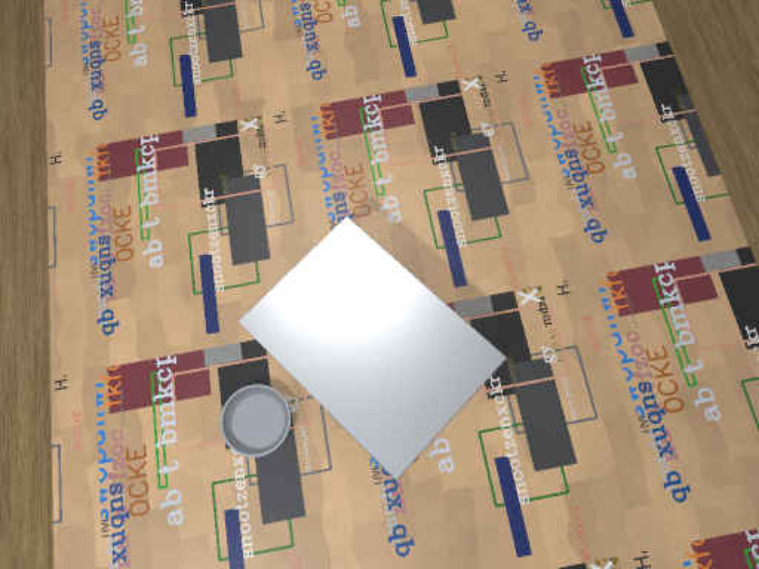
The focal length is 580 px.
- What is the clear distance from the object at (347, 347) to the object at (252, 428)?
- 18 millimetres.
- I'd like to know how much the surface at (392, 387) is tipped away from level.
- 0 degrees.
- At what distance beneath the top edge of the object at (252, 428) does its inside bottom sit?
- 10 millimetres.
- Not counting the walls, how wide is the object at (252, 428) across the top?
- 56 millimetres.
